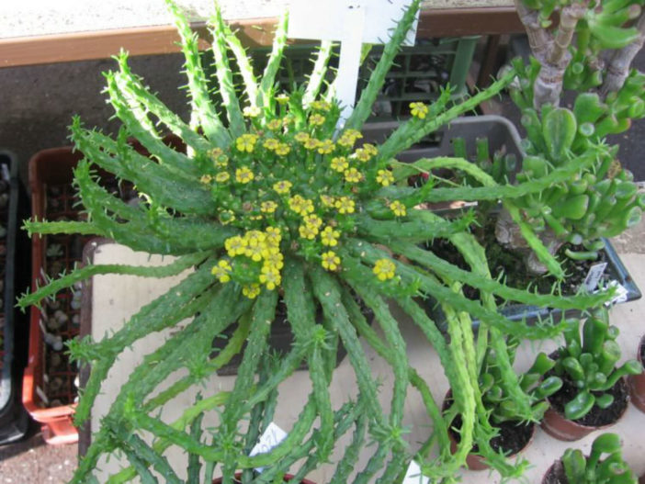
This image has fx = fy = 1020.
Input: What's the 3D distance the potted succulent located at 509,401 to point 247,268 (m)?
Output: Roughly 0.249 metres
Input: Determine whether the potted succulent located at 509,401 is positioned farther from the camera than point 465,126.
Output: No
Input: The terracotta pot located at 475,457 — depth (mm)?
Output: Roughly 883 millimetres
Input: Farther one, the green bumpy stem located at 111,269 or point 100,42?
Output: Point 100,42
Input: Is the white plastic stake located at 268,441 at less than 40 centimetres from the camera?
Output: No
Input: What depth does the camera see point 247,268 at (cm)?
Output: Roughly 77.3 centimetres
